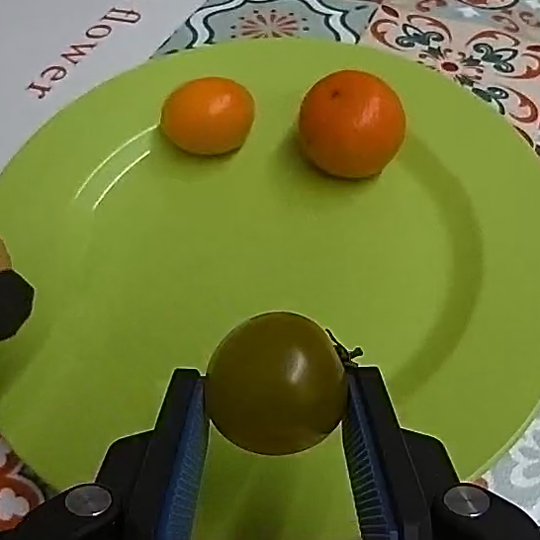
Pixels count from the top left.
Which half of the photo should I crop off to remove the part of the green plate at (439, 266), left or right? right
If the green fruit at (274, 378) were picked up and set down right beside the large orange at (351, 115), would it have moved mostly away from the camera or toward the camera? away from the camera
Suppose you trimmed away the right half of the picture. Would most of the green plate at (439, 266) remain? no
